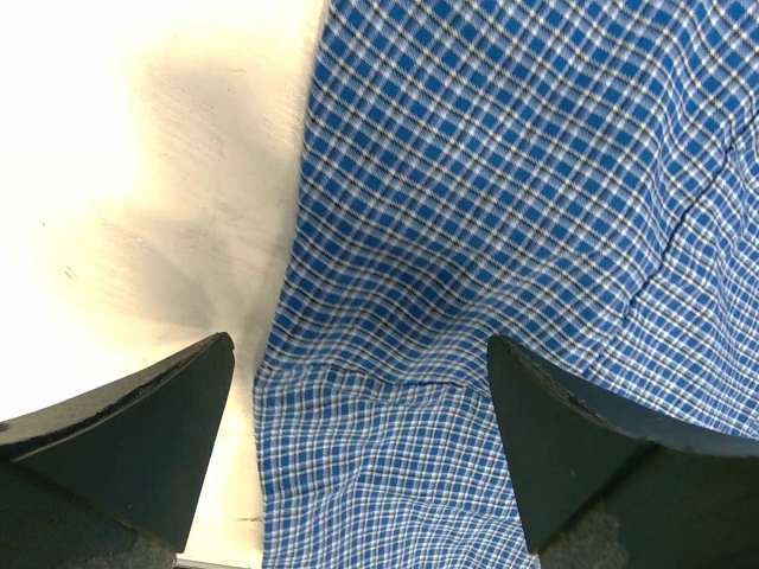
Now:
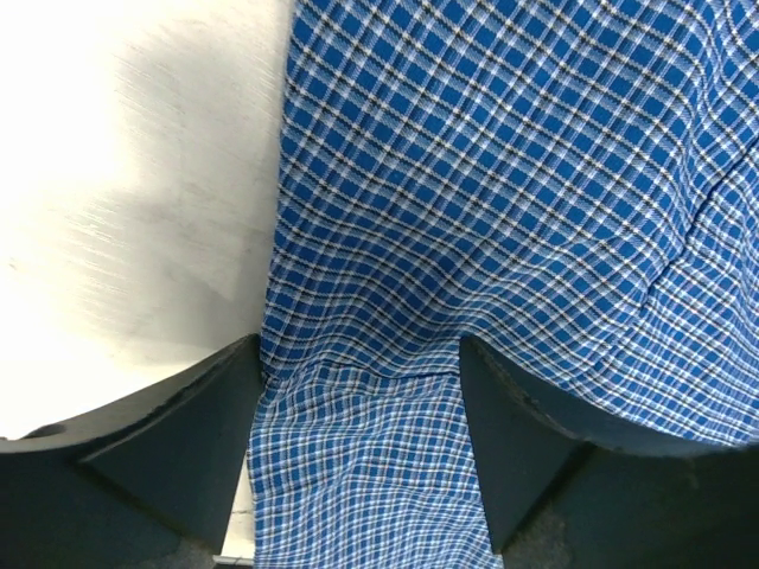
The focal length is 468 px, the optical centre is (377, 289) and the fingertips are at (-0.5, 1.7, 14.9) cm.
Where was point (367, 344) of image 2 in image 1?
[372, 352]
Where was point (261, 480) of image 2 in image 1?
[271, 483]
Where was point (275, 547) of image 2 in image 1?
[283, 551]
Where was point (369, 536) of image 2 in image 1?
[373, 547]
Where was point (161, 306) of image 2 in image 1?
[191, 313]
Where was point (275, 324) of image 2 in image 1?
[284, 322]
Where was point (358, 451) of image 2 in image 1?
[363, 459]
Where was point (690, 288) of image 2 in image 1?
[670, 302]
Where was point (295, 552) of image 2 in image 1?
[302, 559]
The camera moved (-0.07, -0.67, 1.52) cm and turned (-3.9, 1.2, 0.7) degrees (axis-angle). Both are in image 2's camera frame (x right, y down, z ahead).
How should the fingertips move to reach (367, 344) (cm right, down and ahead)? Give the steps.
Match in image 1: (372, 352)
Lens distortion: small
With the camera's turn undone = (372, 352) rotated by (3.9, -1.2, -0.7) degrees = (363, 320)
Disparity in y = 320 - 344 = -24 px
Pixels from centre = 320 - 289 = 31 px
Depth = (focal length * move down - pixels from centre * move ahead) / disparity = (468 * (-0.67) - 31 * 1.52) / (-24) = (-313.56 - 47.12) / (-24) = -360.68 / (-24) = 15.0 cm
Right of the camera = (x - centre x) * depth / focal length = (367 - 377) * 15.0 / 468 = -0.3 cm
Down from the camera = (y - centre y) * depth / focal length = (344 - 289) * 15.0 / 468 = 1.8 cm
Offset = (right, down, depth) - fingertips = (-0.3, 1.8, 15.0) - (-0.5, 1.7, 14.9) = (0.2, 0.1, 0.1) cm
If I closed now, would that point be between the fingertips? yes
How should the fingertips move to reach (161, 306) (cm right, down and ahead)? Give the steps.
Match in image 1: (191, 313)
Lens distortion: small
With the camera's turn undone = (191, 313) rotated by (3.9, -1.2, -0.7) degrees = (180, 284)
Disparity in y = 284 - 306 = -22 px
Pixels from centre = 284 - 289 = -5 px
Depth = (focal length * move down - pixels from centre * move ahead) / disparity = (468 * (-0.67) - (-5) * 1.52) / (-22) = (-313.56 - (-7.6)) / (-22) = -305.96 / (-22) = 13.9 cm
Right of the camera = (x - centre x) * depth / focal length = (161 - 377) * 13.9 / 468 = -6.4 cm
Down from the camera = (y - centre y) * depth / focal length = (306 - 289) * 13.9 / 468 = 0.5 cm
Offset = (right, down, depth) - fingertips = (-6.4, 0.5, 13.9) - (-0.5, 1.7, 14.9) = (-5.9, -1.2, -1.0) cm
If I closed now, would that point be between the fingertips? no
